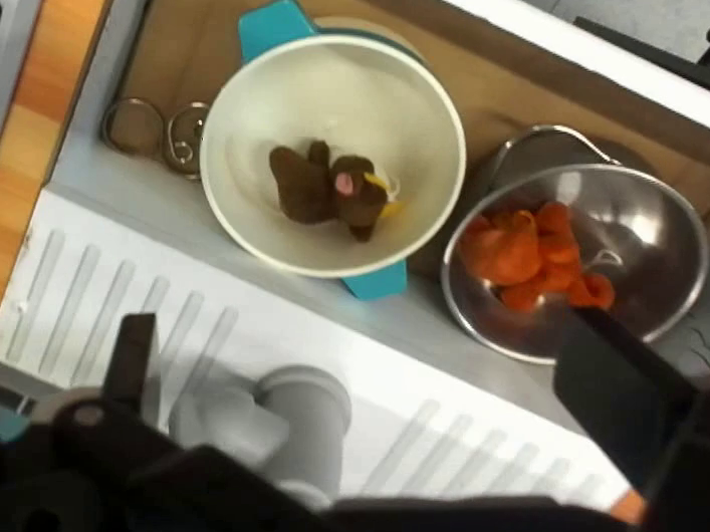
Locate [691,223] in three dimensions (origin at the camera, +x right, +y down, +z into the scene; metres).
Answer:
(0.156, -0.020, 0.376)

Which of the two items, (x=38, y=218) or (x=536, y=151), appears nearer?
(x=38, y=218)

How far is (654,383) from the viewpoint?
128mm

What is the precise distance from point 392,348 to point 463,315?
0.059 metres

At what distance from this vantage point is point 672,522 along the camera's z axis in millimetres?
85

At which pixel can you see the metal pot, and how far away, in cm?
(649, 247), 40.6 cm

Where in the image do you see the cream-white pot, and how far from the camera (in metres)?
(341, 81), 0.388 metres

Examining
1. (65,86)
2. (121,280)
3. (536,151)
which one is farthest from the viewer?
(536,151)

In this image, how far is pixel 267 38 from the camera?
0.327 m

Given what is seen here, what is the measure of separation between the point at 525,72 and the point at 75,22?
0.224 m

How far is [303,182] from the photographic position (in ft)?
1.279

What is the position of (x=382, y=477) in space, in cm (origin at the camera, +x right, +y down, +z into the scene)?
(1.3, 11.2, 39.8)

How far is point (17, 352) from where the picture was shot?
0.361m

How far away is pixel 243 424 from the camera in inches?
12.60

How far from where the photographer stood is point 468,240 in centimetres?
40.0

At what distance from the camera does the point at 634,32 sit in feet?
2.873

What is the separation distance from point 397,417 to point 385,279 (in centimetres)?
7.0

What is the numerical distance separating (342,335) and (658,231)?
0.552 feet
